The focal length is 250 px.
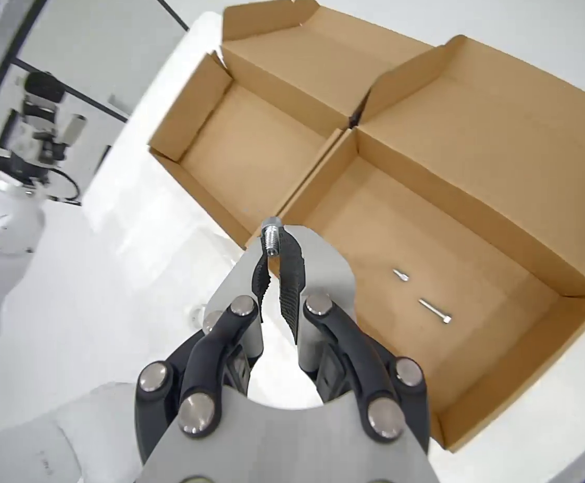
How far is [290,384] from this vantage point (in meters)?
0.376

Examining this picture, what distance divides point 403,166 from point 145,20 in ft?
2.877

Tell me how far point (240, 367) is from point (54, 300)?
2.914m

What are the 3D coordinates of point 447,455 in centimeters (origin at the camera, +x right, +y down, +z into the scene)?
(19.0, 26.3, 28.4)

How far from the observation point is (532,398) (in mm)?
258

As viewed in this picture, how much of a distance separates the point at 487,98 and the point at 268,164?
1.149 feet

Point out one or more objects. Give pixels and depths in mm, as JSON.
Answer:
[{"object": "longer bolt", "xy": [434, 309], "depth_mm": 304}, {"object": "short threaded bolt", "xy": [272, 235], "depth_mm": 126}]

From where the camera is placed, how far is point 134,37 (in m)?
0.694

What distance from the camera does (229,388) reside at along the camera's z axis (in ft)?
0.205

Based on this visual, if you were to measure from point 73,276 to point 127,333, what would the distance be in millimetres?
868

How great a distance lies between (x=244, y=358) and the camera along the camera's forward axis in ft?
0.276

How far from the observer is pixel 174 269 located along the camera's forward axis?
1.305ft

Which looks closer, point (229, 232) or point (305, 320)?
point (305, 320)

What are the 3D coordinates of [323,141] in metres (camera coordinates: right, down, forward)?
(0.045, -0.162, 0.405)

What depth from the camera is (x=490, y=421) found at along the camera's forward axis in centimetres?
22.1

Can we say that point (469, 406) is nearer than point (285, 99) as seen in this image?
Yes

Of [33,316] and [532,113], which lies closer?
[532,113]

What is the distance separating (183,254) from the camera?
1.266 ft
